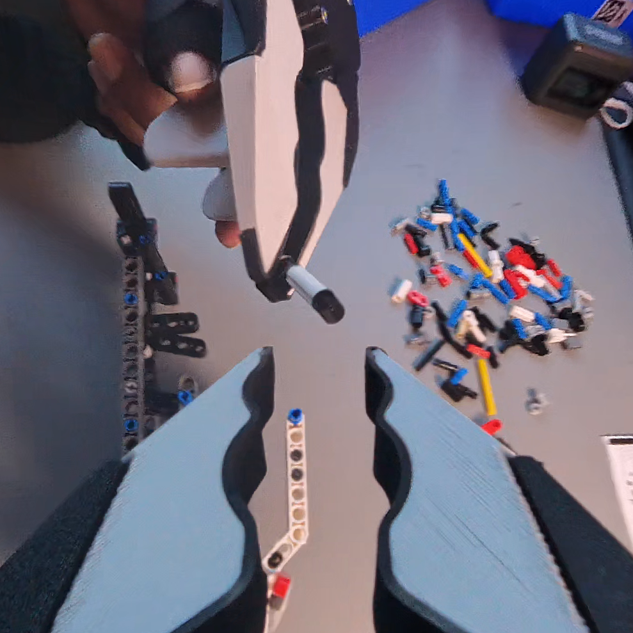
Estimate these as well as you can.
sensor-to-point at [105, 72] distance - 23.8cm
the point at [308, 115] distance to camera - 21.4cm
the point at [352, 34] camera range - 25.1cm
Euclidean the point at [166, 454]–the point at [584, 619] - 7.2cm
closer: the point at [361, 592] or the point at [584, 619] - the point at [584, 619]
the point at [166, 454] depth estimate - 9.3cm
